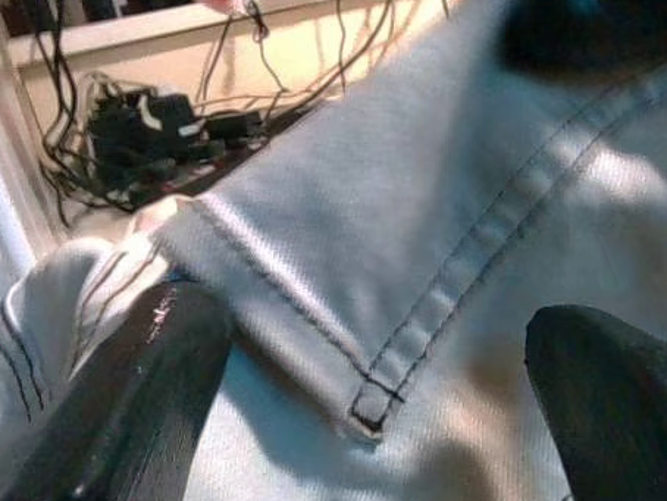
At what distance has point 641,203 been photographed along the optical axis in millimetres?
117

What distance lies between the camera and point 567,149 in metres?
0.116

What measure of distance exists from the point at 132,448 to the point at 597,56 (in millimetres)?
107

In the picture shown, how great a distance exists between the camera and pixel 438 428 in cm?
10.8

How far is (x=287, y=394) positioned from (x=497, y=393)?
40 mm

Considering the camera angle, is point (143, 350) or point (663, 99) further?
point (663, 99)

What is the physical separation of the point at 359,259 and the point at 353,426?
0.029 meters

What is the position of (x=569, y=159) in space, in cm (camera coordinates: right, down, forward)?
(4.5, -1.7, 11.6)

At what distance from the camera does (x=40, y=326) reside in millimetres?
133

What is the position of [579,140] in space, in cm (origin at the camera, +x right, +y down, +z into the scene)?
(4.8, -2.1, 11.6)

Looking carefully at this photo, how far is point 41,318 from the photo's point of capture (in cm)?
13.3

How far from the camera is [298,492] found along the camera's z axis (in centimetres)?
10.4

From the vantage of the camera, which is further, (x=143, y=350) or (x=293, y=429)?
(x=293, y=429)

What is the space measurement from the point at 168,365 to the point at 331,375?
35 mm

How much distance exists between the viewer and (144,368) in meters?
0.072

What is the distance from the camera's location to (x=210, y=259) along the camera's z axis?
0.102 m

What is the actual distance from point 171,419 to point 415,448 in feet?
0.163

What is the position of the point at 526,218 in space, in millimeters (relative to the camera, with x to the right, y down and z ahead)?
(37, -6, 115)

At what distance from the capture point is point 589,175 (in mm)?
116

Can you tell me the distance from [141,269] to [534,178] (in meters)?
0.080
